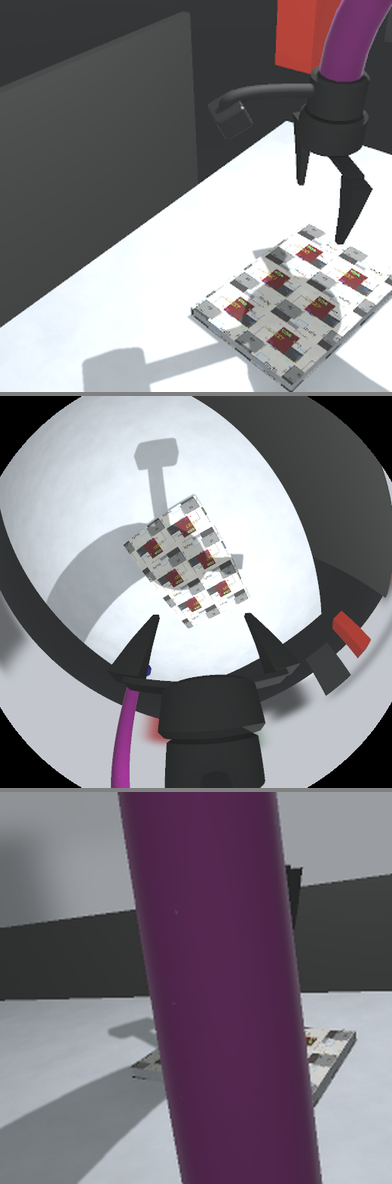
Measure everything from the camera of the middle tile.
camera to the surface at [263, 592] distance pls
roughly 11.8 inches
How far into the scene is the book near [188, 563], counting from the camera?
roughly 9.9 inches
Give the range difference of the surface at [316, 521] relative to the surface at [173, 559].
roughly 5.2 inches
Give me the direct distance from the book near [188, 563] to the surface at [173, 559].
roughly 1.1 inches
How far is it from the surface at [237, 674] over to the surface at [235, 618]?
roughly 82.7 inches
